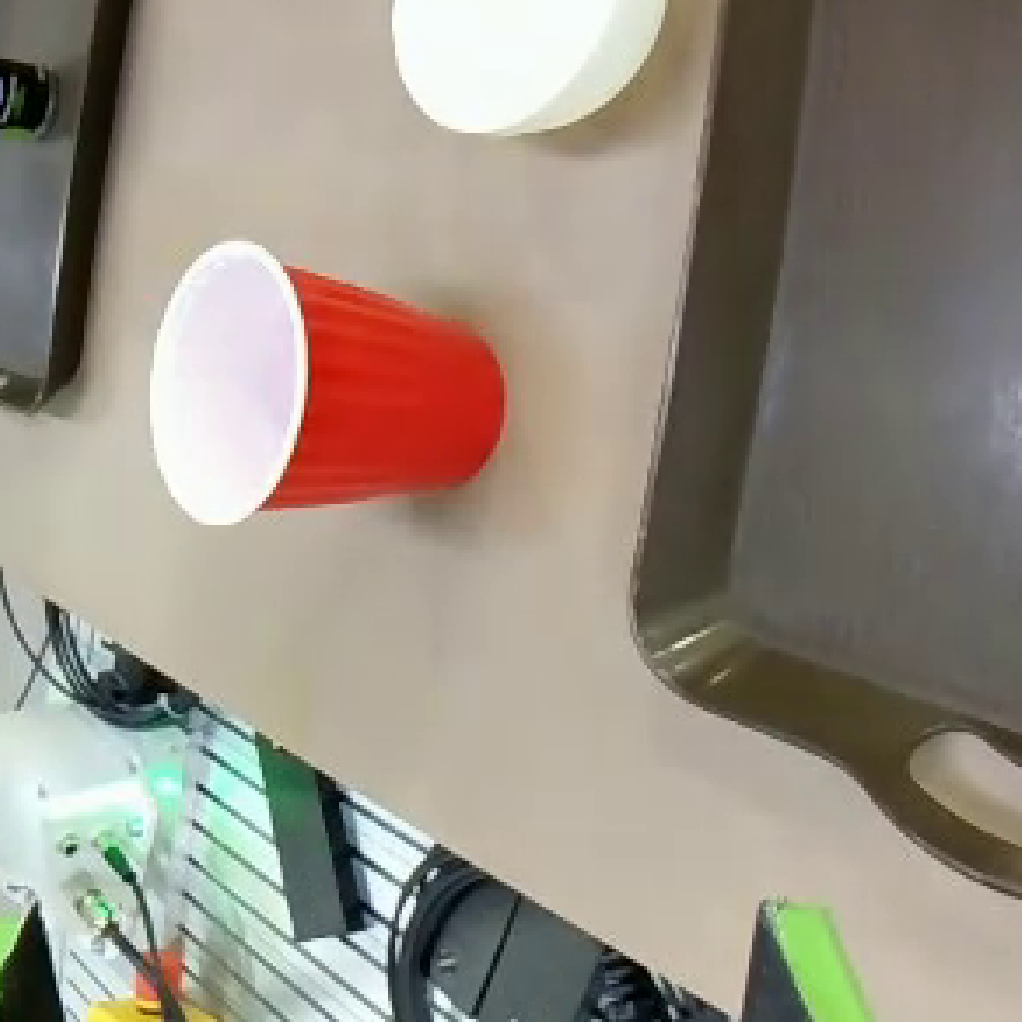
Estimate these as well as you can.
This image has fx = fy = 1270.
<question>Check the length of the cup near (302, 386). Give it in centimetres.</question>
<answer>13.1cm.</answer>
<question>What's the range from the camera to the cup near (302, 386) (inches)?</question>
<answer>15.6in.</answer>
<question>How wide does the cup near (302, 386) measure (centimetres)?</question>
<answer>7.6cm.</answer>
